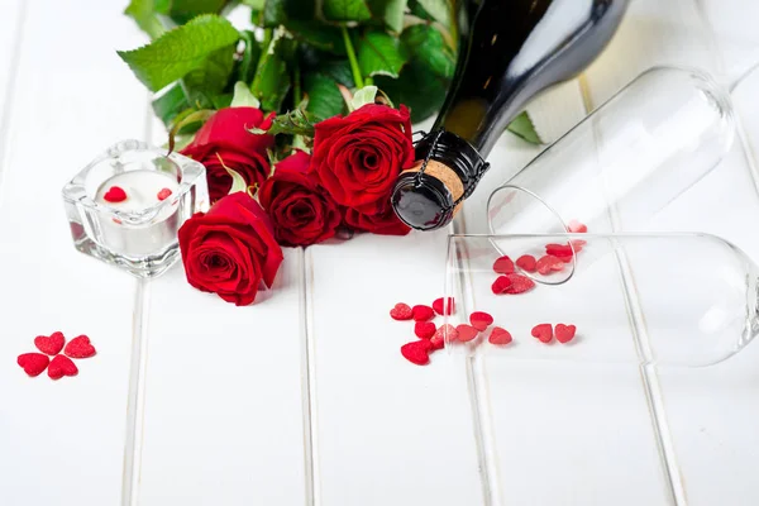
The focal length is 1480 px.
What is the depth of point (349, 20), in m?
0.815
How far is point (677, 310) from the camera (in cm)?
68.5
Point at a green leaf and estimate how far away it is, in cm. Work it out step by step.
Location: (180, 51)
Edges: (134, 72), (233, 27)
Span in the image = √((233 − 134)² + (72 − 27)²) = 109 px
Actual span ≈ 5.7 cm
Distance = focal length × actual span ÷ span in the image = 1480 × 5.7 ÷ 109 = 77.4 cm
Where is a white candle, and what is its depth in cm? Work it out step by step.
Location: (139, 203)
Edges: (139, 170), (139, 257)
Span in the image = 257 − 170 = 87 px
Actual span ≈ 4.4 cm
Distance = focal length × actual span ÷ span in the image = 1480 × 4.4 ÷ 87 = 74.9 cm
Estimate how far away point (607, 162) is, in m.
0.738
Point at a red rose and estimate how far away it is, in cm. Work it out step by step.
Location: (230, 249)
Edges: (224, 197), (238, 305)
Span in the image = √((238 − 224)² + (305 − 197)²) = 109 px
Actual span ≈ 5.3 cm
Distance = focal length × actual span ÷ span in the image = 1480 × 5.3 ÷ 109 = 72.0 cm
